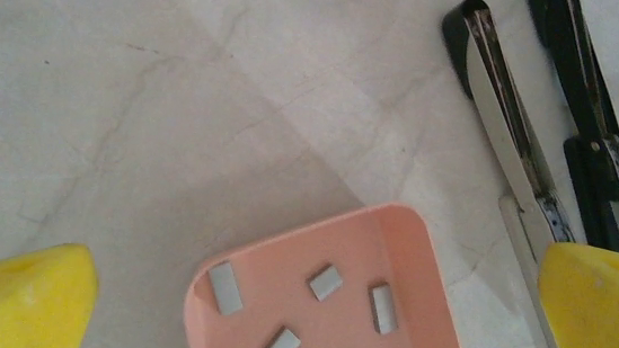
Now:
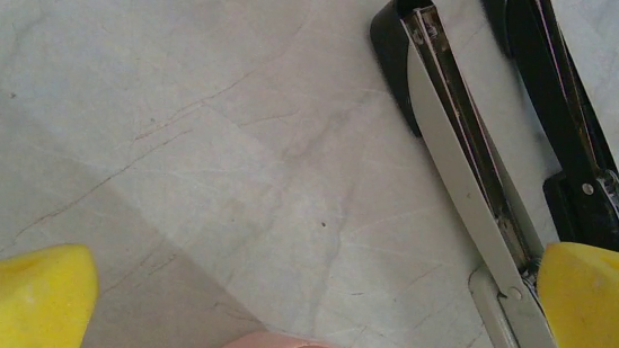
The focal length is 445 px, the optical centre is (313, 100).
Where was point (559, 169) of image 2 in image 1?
[576, 132]
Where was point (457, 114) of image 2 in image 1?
[499, 86]
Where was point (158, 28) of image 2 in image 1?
[308, 18]
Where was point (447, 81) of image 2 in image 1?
[494, 63]
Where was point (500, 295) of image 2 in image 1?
[519, 210]
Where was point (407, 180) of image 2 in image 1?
[461, 128]
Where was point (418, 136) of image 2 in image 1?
[471, 99]
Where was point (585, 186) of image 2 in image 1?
[593, 144]
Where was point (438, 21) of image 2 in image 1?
[490, 21]
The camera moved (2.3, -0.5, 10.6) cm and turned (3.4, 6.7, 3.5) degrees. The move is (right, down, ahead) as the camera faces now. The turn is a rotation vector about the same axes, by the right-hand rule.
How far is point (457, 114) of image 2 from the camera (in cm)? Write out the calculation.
Match in image 1: (499, 86)
Lens distortion: small
Corrected for the turn = (499, 86) rotated by (-3.4, -6.7, -3.5) degrees = (440, 103)
Shift in x = 440 - 457 = -17 px
Pixels from centre = 440 - 313 = 127 px
Depth = (focal length * move right - pixels from centre * move ahead) / shift = (445 * 2.3 - 127 * 10.6) / (-17) = (1023.5 - 1346.2) / (-17) = -322.7 / (-17) = 19.0 cm
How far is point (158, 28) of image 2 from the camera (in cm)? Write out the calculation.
Match in image 1: (308, 18)
Lens distortion: small
Corrected for the turn = (308, 18) rotated by (-3.4, -6.7, -3.5) degrees = (252, 47)
Shift in x = 252 - 158 = 94 px
Pixels from centre = 252 - 313 = -61 px
Depth = (focal length * move right - pixels from centre * move ahead) / shift = (445 * 2.3 - (-61) * 10.6) / 94 = (1023.5 - (-646.6)) / 94 = 1670.1 / 94 = 17.8 cm
